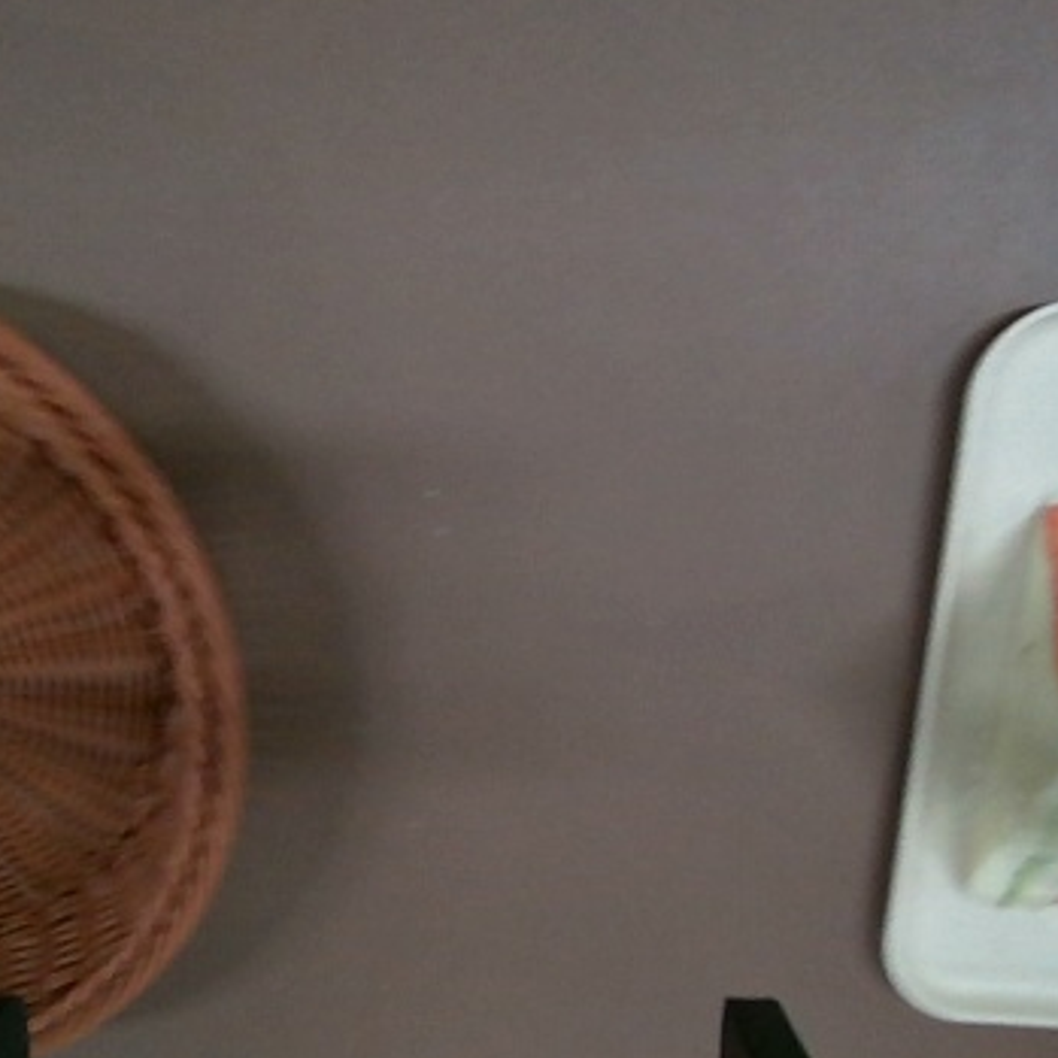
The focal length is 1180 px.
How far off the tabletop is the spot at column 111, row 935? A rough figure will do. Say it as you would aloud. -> four centimetres
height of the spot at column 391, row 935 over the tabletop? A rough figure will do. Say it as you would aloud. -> zero centimetres
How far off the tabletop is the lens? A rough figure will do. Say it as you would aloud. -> forty-one centimetres
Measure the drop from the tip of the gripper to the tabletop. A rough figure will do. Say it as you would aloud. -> twenty-seven centimetres
